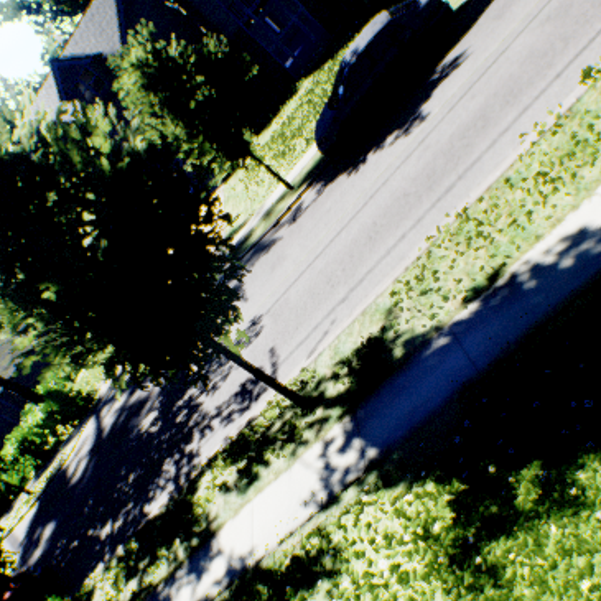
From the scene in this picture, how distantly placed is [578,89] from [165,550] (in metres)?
10.1

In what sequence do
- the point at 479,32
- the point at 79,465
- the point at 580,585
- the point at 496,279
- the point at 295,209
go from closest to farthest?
the point at 580,585 → the point at 496,279 → the point at 479,32 → the point at 295,209 → the point at 79,465

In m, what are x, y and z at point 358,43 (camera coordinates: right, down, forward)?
(1.59, -6.89, 14.81)

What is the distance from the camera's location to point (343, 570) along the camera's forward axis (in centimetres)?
547

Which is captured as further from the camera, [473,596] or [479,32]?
[479,32]

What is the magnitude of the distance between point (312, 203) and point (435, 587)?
12.4m

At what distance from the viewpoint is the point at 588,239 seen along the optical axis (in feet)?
18.5

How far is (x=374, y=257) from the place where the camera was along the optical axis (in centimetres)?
994

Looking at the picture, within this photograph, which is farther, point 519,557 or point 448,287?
point 448,287

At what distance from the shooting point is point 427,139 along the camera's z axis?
11.3 metres

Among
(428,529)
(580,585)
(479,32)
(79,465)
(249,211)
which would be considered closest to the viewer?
(580,585)

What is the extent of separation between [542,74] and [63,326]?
8416 millimetres

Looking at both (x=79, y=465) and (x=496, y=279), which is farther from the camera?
(x=79, y=465)

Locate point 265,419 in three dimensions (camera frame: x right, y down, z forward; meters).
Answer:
(-0.61, 2.14, 9.25)

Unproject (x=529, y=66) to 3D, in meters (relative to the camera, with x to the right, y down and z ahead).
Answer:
(4.07, -4.10, 9.54)

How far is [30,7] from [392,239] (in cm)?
7633

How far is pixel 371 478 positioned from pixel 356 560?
95 centimetres

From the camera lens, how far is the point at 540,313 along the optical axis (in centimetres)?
553

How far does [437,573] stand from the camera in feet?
14.6

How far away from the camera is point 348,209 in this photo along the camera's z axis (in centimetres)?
1268

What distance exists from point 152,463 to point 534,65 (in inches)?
471

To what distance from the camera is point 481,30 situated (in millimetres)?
12692

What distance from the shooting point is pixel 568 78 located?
8.23 m
